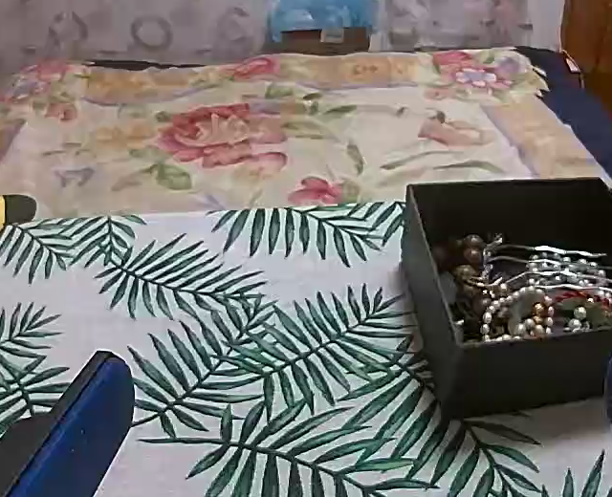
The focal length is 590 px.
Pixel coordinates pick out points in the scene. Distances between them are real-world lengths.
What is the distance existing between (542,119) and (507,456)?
110.3 cm

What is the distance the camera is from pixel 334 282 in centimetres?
36.0

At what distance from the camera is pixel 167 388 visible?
0.296 metres

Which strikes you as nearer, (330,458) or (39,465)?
(39,465)

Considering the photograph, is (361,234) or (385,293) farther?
(361,234)

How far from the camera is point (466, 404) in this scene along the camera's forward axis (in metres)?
0.267

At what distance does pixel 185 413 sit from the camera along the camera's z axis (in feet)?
0.930

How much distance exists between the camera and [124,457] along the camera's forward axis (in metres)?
0.262

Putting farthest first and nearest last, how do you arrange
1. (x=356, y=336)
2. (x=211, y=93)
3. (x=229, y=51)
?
1. (x=229, y=51)
2. (x=211, y=93)
3. (x=356, y=336)

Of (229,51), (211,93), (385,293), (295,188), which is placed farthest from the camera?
(229,51)

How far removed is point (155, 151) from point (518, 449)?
0.982 metres

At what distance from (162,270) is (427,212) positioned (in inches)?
6.72

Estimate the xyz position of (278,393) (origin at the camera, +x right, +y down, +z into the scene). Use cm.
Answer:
(-1.5, 7.4, 29.3)

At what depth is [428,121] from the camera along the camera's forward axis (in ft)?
3.898

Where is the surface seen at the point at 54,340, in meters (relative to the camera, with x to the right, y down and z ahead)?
(-0.148, 0.056, 0.321)

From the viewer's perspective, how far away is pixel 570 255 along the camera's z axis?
0.339 meters

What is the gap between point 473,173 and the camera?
1017 mm

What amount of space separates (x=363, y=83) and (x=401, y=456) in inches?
46.82

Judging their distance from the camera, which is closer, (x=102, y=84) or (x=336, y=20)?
(x=102, y=84)

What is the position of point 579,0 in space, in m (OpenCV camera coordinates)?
(1.054, -0.958, 1.965)

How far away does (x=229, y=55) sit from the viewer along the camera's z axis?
83.17 inches

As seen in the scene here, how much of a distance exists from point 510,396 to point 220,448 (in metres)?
0.140

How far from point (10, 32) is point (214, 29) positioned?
816 mm
